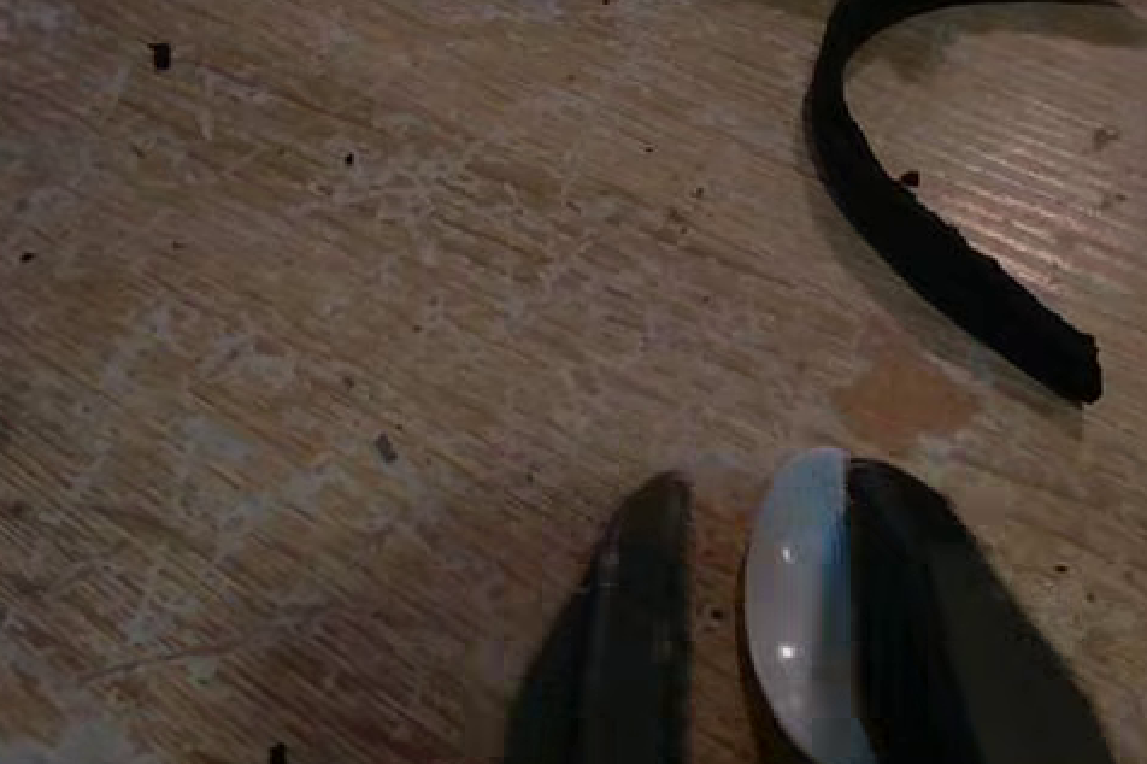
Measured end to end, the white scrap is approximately 3.3cm.
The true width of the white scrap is 1.1cm.
